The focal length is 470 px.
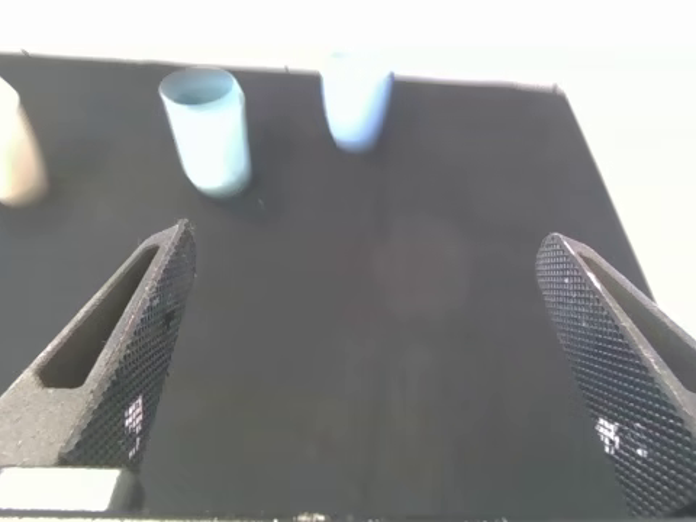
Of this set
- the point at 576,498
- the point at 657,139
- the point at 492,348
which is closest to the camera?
the point at 576,498

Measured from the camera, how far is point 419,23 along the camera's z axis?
26.16 inches

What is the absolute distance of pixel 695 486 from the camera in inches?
2.81

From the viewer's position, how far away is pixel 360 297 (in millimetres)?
424

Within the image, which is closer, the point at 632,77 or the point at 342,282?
the point at 342,282

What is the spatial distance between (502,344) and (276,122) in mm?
391

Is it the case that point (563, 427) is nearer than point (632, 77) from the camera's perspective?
Yes

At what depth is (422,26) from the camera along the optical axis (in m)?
0.67

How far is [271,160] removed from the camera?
1.806 feet

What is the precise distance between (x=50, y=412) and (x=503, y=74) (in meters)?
0.76

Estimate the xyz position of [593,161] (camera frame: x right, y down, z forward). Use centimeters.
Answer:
(29.7, -12.0, 57.6)

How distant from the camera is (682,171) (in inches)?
22.98

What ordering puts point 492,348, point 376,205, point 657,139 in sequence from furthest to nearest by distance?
point 657,139
point 376,205
point 492,348

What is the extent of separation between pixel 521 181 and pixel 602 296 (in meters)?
0.48

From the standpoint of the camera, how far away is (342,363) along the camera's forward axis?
380 millimetres

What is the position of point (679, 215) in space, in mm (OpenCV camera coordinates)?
(369, -51, 532)

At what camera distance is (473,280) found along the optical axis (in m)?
0.44

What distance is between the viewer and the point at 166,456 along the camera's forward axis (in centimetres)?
32.4

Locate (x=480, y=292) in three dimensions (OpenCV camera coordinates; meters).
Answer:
(0.121, 0.029, 0.434)

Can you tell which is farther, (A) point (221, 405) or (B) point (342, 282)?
(B) point (342, 282)

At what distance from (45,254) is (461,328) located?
395 mm

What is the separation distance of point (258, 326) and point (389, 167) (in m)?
0.26

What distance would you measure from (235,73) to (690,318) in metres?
0.63
